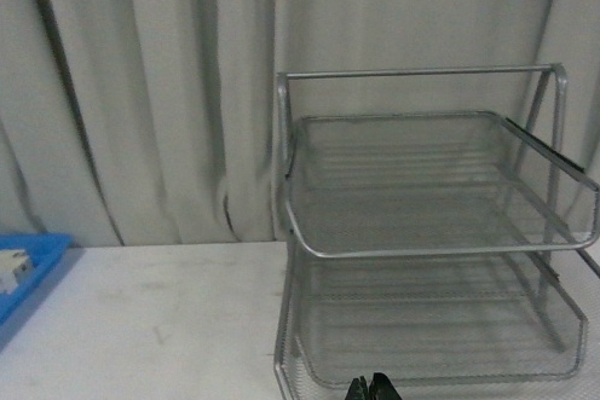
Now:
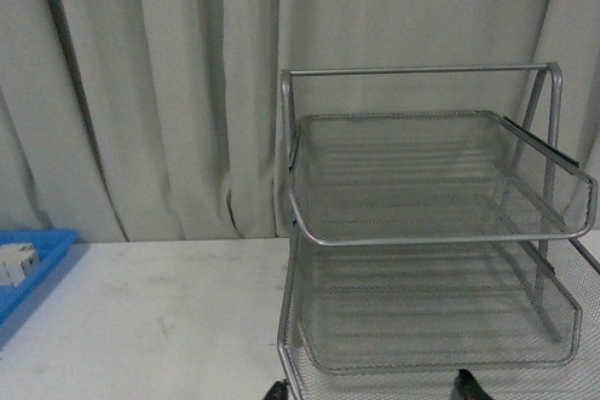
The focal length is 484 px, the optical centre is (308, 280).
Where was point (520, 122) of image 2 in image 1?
[523, 124]
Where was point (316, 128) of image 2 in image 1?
[314, 130]
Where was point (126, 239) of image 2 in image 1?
[121, 244]
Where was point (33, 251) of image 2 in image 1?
[26, 258]
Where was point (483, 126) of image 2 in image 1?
[484, 127]
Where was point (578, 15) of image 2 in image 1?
[583, 13]
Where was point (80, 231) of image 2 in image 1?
[74, 236]
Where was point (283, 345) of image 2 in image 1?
[280, 364]
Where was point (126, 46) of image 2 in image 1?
[118, 48]
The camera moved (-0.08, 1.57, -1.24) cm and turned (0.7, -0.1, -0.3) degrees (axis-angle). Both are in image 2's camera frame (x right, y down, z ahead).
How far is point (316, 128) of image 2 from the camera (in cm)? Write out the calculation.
Same point in image 1: (314, 130)
Lens distortion: small
Without the rotation = (314, 130) rotated by (-0.7, 0.1, 0.3) degrees = (316, 136)
Shift in y = 136 - 128 = 8 px, too small to triangulate
Depth: about 71.1 cm
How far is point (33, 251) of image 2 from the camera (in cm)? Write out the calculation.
Same point in image 1: (26, 258)
Lens distortion: small
Without the rotation = (26, 258) rotated by (-0.7, 0.1, 0.3) degrees = (27, 262)
Shift in y = 262 - 251 = 11 px
Pixels from centre = 262 - 280 = -18 px
Depth = (focal length * move down - pixels from centre * move ahead) / shift = (484 * 1.57 - (-18) * (-1.24)) / 11 = (759.88 - 22.32) / 11 = 737.56 / 11 = 67.1 cm
